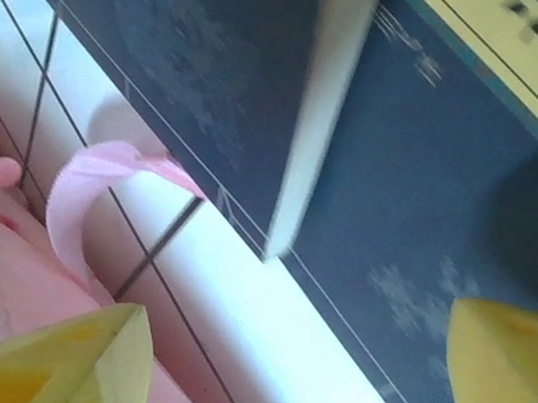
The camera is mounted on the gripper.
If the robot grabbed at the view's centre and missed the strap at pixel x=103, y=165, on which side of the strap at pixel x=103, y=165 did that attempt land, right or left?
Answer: right
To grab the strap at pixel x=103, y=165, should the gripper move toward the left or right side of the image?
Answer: left
